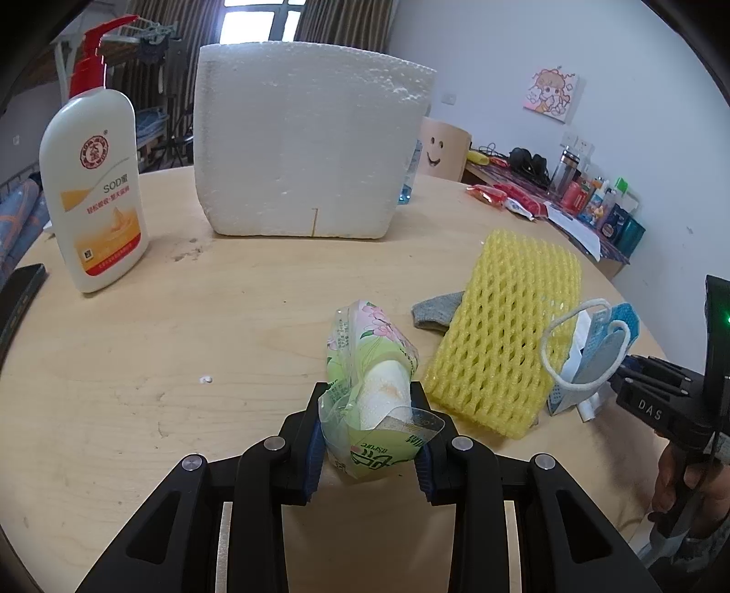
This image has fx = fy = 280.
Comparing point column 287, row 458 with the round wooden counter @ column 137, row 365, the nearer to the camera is point column 287, row 458.
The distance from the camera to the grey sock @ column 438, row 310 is 17.8 cm.
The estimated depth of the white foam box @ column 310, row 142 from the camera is 16.9 cm.
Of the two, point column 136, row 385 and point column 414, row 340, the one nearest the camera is point column 136, row 385.
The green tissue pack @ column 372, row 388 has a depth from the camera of 9.5 cm.
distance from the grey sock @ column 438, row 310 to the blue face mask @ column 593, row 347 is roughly 10.0 cm
